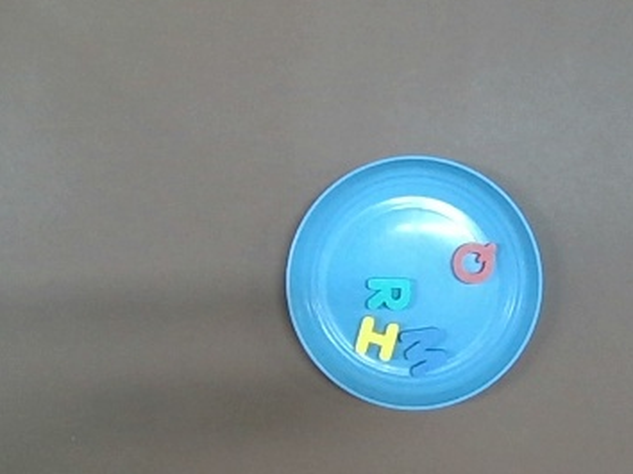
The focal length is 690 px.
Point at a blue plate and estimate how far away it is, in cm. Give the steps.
Pixel: (333, 229)
Edge pixels: (286, 282), (540, 282)
Size in the image = 540 - 286 = 254 px
Physical size ≈ 19.7 cm
Distance from the camera = focal length × physical size / size in the image = 690 × 19.7 / 254 = 53.5 cm
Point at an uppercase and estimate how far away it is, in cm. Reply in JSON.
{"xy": [379, 338], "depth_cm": 55.4}
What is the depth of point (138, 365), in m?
0.573
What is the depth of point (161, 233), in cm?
56.3
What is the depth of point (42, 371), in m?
0.576
